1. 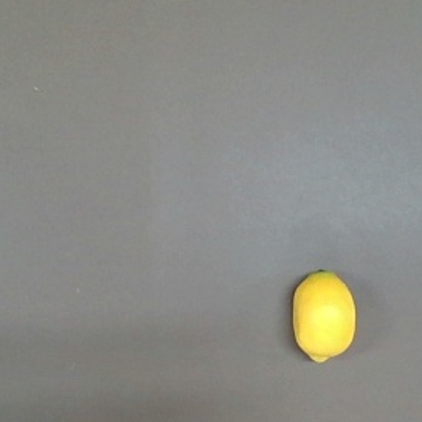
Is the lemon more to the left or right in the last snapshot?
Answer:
right
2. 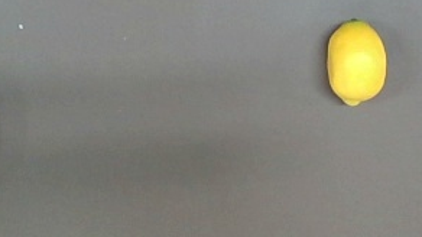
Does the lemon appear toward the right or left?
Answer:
right
